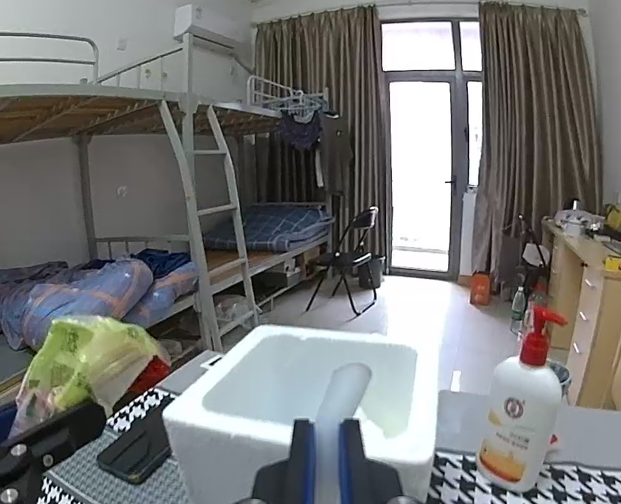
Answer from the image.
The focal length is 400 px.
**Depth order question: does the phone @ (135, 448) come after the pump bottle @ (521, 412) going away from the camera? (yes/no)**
Yes.

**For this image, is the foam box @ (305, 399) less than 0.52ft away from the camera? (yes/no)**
No.

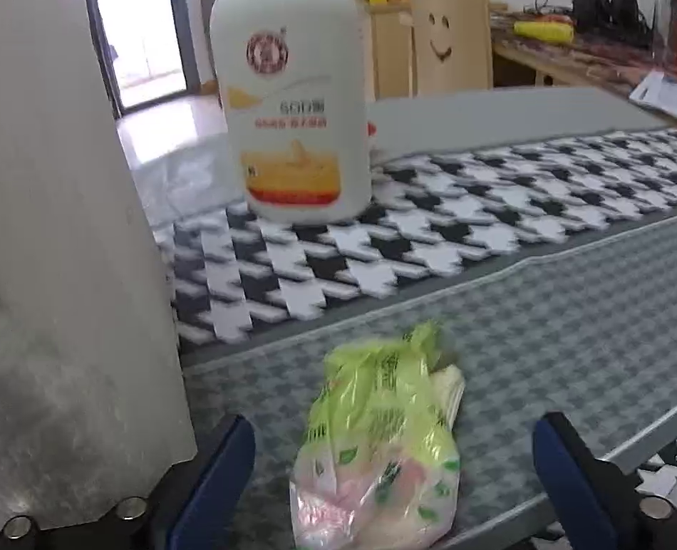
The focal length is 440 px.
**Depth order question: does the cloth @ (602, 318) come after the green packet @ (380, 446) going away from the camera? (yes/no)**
Yes.

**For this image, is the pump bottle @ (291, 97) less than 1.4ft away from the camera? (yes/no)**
Yes.

